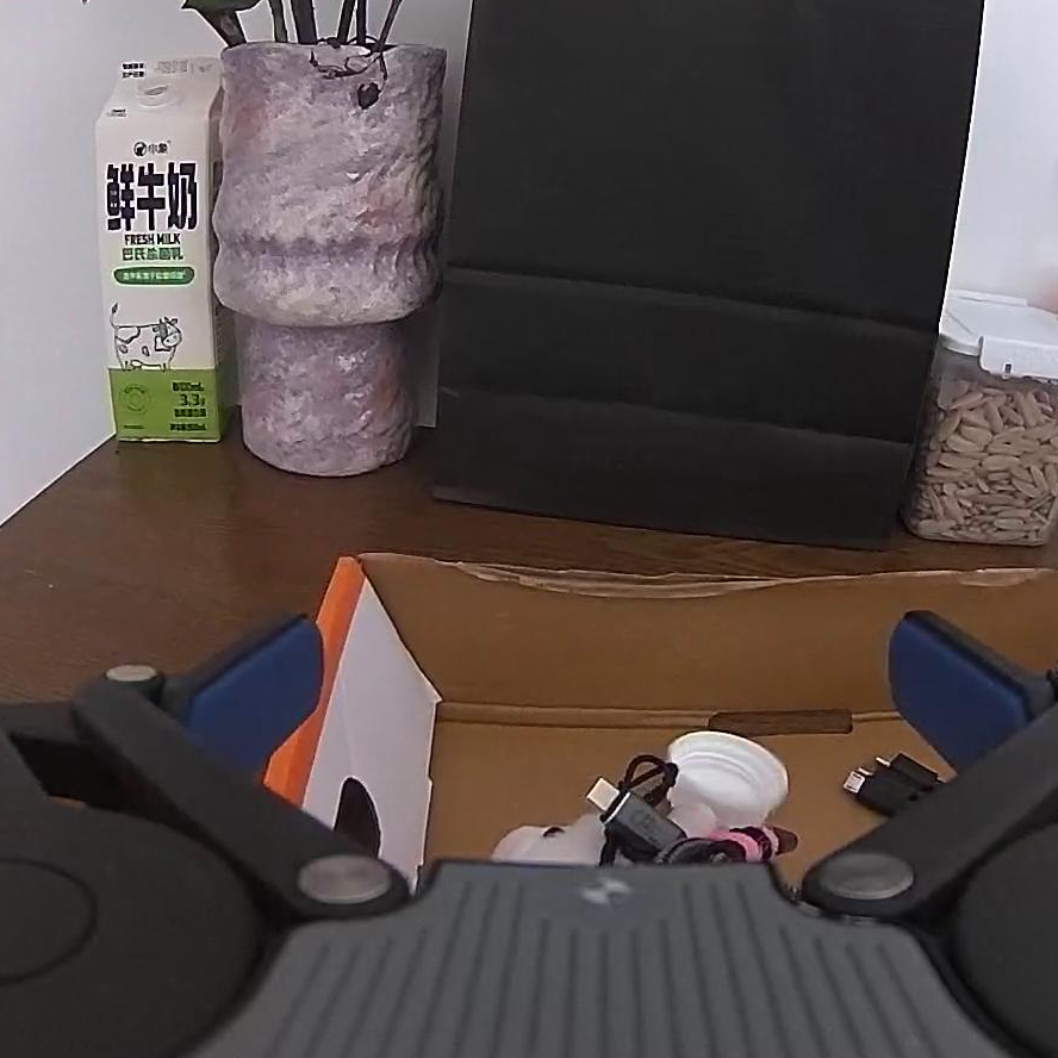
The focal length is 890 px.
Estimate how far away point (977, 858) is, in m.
0.06
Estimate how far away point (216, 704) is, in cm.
9.9
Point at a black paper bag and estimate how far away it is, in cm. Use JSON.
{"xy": [711, 222], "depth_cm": 42.9}
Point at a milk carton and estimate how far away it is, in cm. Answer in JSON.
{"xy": [163, 269], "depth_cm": 47.1}
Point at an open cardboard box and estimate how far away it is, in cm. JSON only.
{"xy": [735, 616], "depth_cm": 30.9}
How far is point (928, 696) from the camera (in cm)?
11.7
